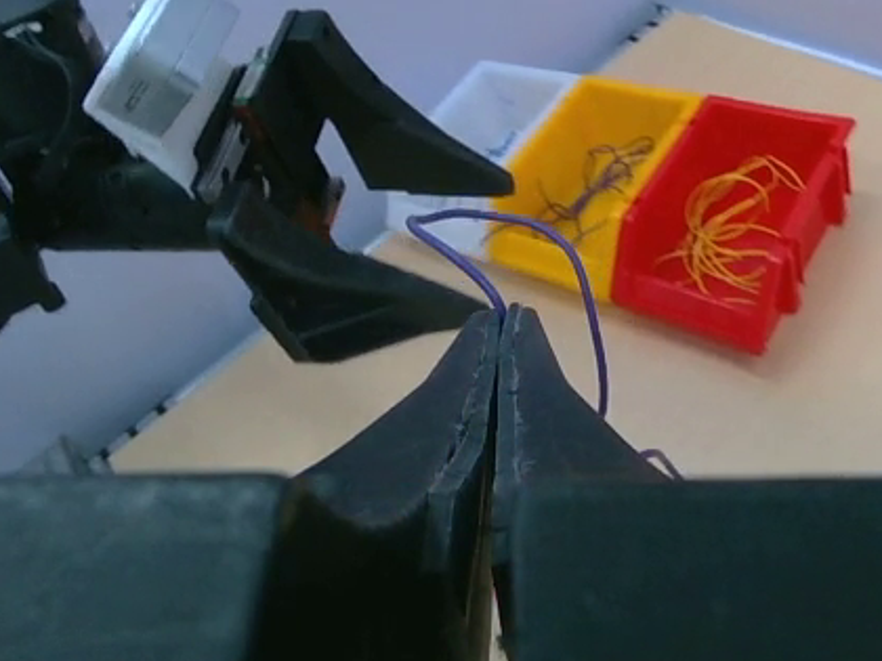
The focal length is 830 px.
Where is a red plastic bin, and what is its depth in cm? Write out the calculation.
Pixel: (729, 131)
Edges: (650, 181), (818, 242)
Size in pixels = sqrt((818 - 650)^2 + (242 - 181)^2) = 179 px
Real size ≈ 12.9 cm
Distance from the camera = focal length * real size / size in pixels = 830 * 12.9 / 179 = 59.8 cm
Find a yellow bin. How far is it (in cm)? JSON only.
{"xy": [607, 120], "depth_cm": 73.5}
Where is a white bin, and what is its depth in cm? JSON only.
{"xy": [496, 103], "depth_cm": 82.1}
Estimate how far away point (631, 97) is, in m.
0.706
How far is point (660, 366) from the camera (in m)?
0.598
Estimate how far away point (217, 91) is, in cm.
30.2
